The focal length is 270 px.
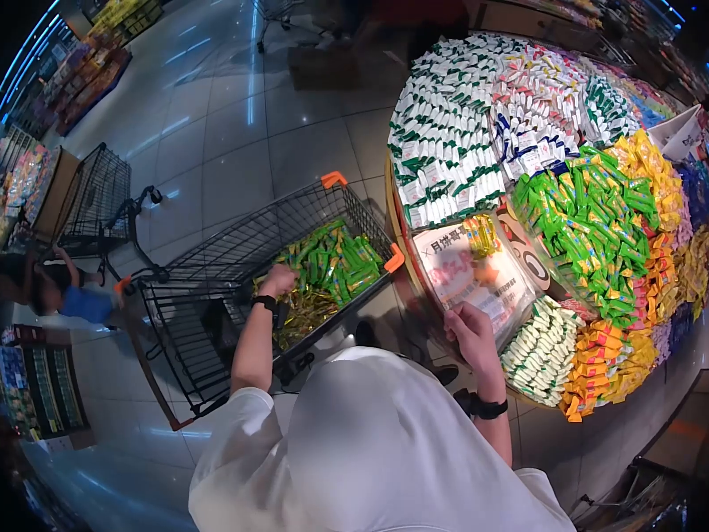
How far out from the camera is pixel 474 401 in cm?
41.4

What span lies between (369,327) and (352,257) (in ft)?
1.80

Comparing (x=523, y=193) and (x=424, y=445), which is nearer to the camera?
(x=424, y=445)

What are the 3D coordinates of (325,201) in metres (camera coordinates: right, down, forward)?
(-0.108, -0.238, 0.987)

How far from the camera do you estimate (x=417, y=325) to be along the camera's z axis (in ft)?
4.79

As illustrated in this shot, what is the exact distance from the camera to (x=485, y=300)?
72.3 cm

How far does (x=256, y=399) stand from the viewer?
1.108 feet

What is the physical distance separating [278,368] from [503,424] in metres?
1.19

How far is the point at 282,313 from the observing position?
636mm

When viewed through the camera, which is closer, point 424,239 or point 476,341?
point 476,341

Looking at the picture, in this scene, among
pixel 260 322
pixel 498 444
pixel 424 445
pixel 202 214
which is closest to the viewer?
pixel 424 445

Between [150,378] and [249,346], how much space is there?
0.42 metres

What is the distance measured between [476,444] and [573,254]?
50.7 centimetres

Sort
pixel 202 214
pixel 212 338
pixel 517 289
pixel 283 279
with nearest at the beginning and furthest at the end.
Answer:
1. pixel 283 279
2. pixel 517 289
3. pixel 212 338
4. pixel 202 214

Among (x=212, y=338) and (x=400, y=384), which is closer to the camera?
(x=400, y=384)

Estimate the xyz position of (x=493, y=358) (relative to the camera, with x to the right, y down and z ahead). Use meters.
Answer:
(0.232, 0.157, 0.397)

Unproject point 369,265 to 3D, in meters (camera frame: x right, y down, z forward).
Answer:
(0.056, -0.003, 1.049)

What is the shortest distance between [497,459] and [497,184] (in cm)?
63.9

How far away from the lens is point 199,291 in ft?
4.96

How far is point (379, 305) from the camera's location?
5.022 feet

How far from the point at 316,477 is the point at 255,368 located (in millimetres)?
273

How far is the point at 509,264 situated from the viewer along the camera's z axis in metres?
0.74

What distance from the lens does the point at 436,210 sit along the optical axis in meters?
0.69
